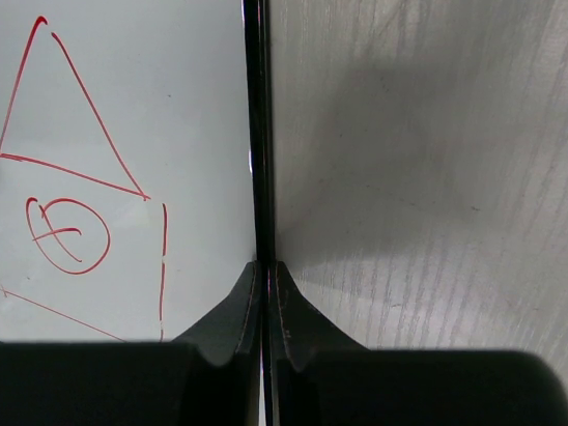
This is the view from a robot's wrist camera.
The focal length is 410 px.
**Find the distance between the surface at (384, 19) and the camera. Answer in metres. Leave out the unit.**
0.100

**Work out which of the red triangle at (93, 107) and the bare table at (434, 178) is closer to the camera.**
bare table

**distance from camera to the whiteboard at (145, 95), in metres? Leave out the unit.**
0.134

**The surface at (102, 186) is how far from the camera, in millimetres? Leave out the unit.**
162

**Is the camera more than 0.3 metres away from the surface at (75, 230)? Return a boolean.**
false

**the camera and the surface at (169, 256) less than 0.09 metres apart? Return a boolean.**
false

